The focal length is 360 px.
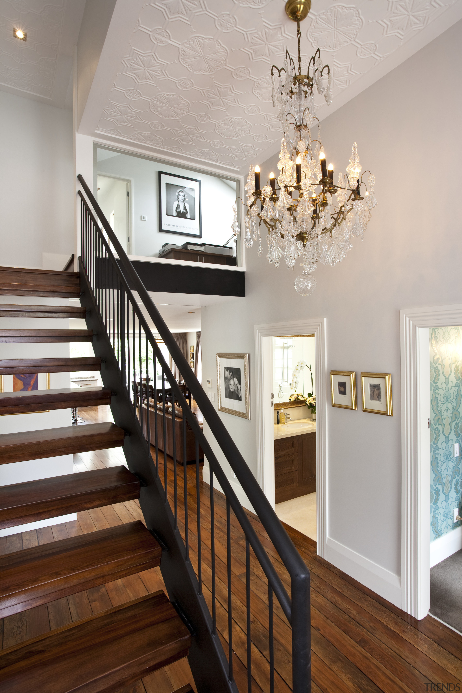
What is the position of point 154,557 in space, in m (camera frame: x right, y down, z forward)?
(-0.32, 0.89, 1.52)

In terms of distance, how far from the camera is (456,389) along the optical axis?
339cm

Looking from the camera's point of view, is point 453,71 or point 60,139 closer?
point 453,71

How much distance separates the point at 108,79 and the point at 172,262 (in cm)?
160

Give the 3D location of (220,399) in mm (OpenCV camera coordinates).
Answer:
(-139, 731, 5031)

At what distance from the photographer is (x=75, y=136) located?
136 inches

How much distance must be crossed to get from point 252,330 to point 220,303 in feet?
2.76

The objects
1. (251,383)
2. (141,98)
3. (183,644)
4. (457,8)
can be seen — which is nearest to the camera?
(183,644)

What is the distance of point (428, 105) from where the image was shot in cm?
240

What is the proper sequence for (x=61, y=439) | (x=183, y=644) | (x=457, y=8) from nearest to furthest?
1. (x=183, y=644)
2. (x=61, y=439)
3. (x=457, y=8)

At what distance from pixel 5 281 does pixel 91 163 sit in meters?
1.57

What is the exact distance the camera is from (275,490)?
4566mm

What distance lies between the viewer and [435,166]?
2.38 m

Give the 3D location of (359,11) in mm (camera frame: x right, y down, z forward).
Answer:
(791, -2055, 2221)

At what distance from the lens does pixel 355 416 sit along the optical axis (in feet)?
9.81

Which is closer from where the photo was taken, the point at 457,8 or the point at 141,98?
the point at 457,8

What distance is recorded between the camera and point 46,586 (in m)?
1.29

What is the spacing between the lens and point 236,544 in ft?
11.8

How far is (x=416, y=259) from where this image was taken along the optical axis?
2.52 metres

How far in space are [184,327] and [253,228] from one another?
7.12 meters

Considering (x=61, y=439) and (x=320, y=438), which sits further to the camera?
(x=320, y=438)

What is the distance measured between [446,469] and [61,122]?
621cm

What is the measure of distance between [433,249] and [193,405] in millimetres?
6842
